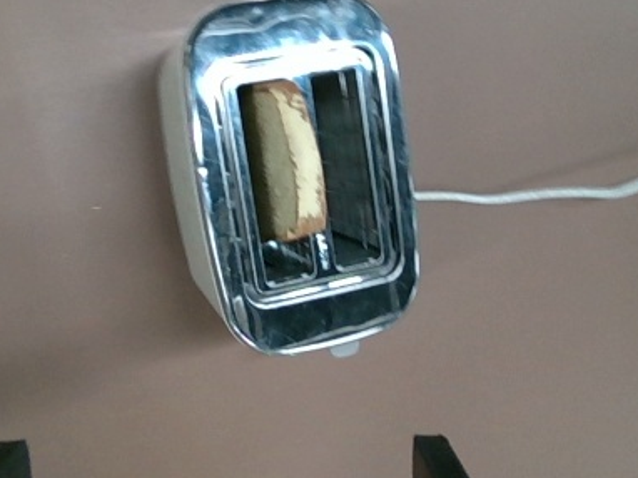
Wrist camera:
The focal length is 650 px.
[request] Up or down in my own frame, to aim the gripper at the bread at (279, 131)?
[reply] up
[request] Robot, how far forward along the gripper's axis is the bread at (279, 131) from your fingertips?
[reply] roughly 10.0 in
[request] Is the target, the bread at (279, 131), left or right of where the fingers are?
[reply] right
